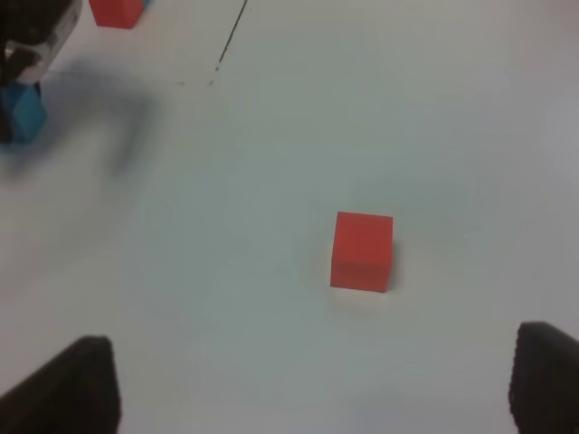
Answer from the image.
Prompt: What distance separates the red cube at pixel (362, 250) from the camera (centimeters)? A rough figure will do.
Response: About 37 cm.

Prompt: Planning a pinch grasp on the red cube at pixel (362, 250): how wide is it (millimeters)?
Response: About 41 mm.

